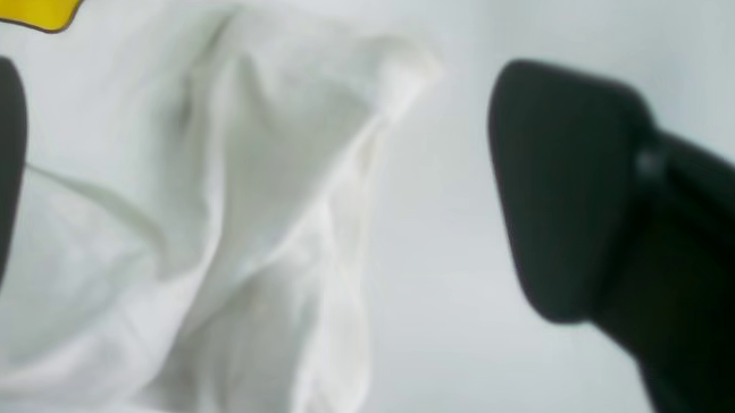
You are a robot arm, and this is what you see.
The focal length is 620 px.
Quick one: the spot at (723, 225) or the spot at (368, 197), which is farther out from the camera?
The spot at (368, 197).

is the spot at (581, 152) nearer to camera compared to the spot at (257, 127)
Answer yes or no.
Yes.

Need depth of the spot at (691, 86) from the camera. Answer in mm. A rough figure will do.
307 mm.

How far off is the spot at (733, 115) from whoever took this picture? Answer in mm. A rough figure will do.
308 mm.

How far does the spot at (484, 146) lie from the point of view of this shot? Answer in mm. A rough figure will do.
291 mm.

